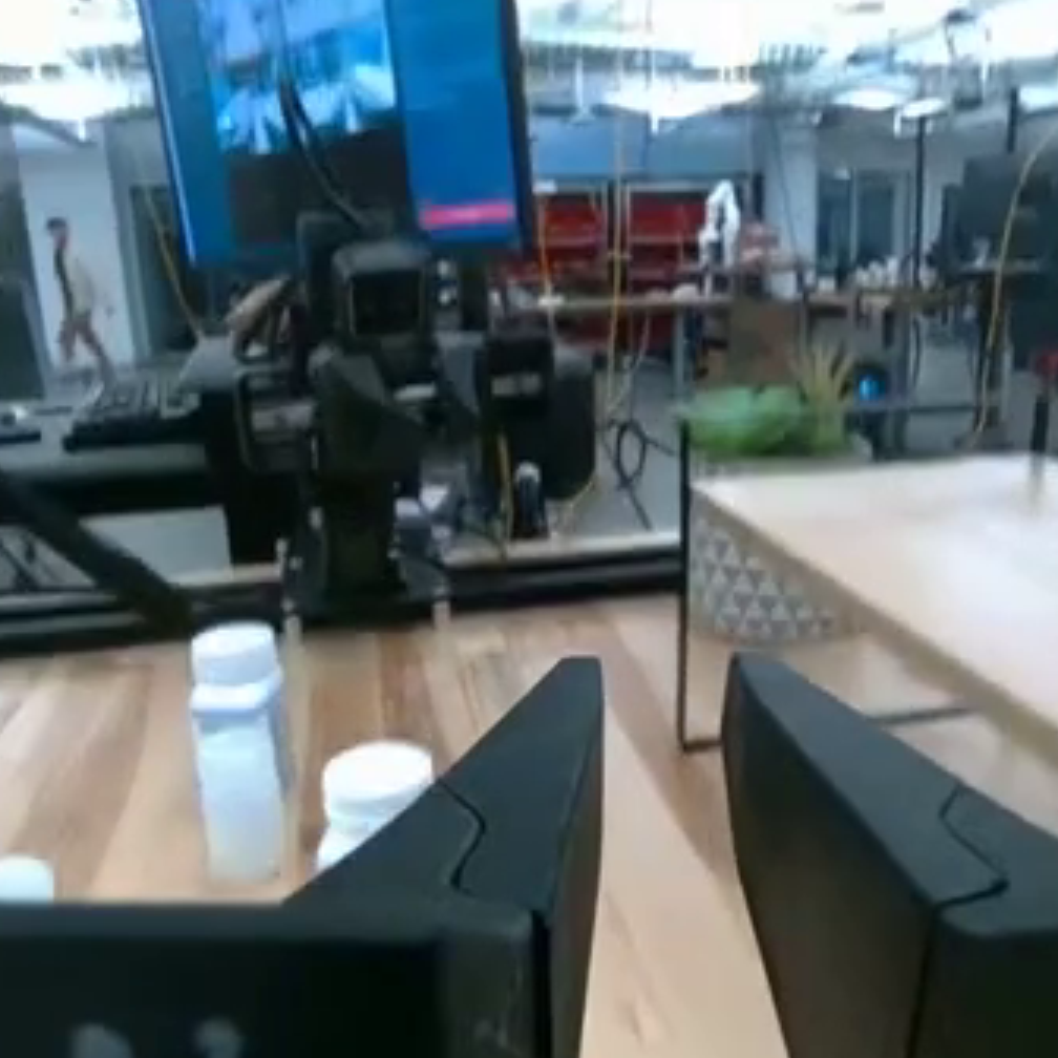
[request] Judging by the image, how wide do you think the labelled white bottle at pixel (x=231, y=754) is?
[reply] Around 0.03 meters across.
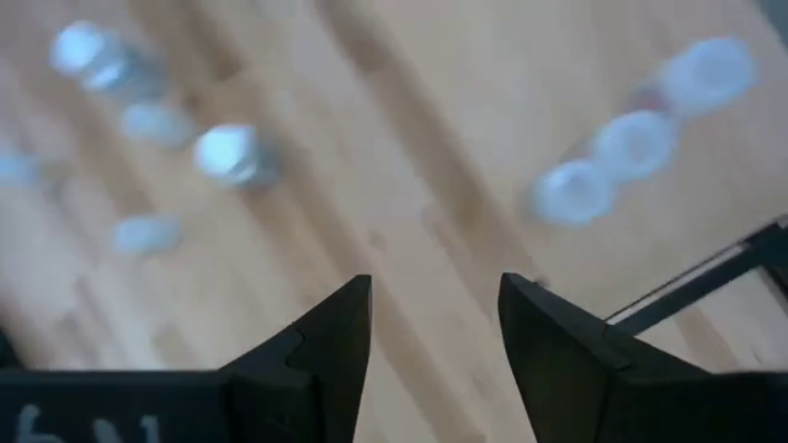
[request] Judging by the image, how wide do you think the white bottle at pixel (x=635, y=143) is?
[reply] Around 0.08 meters across.
